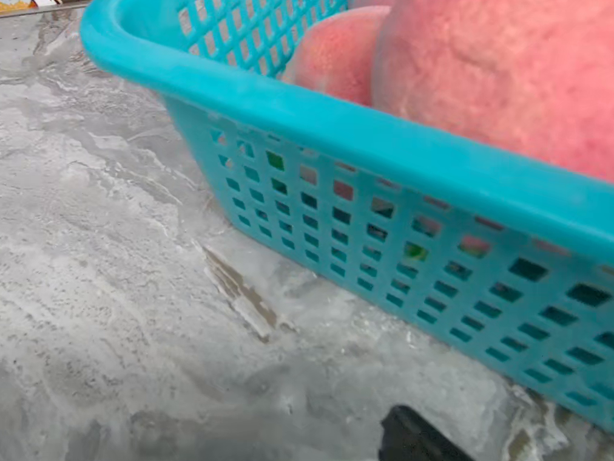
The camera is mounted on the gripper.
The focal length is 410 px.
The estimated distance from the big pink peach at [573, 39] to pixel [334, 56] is 8.5 centimeters.
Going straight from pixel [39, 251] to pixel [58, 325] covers 4.5 centimeters.
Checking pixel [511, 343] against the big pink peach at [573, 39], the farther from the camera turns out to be pixel [511, 343].
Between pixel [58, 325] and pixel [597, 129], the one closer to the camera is pixel [597, 129].
